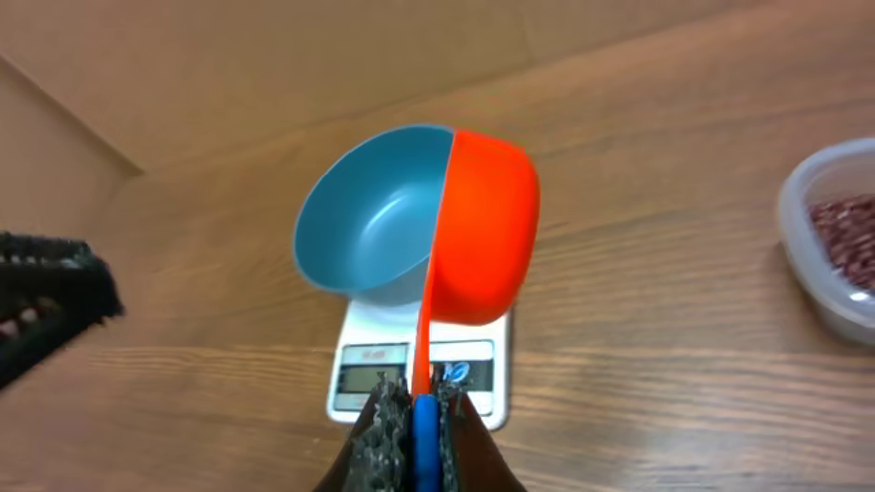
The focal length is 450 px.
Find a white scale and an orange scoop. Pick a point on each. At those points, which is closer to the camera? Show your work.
White scale: at (378, 332), depth ≈ 38.4 cm
Orange scoop: at (490, 202), depth ≈ 11.8 cm
Compare the depths: 11.8 < 38.4
Answer: orange scoop
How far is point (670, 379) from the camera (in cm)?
29.0
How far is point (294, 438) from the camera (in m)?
0.385
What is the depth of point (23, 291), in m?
0.123
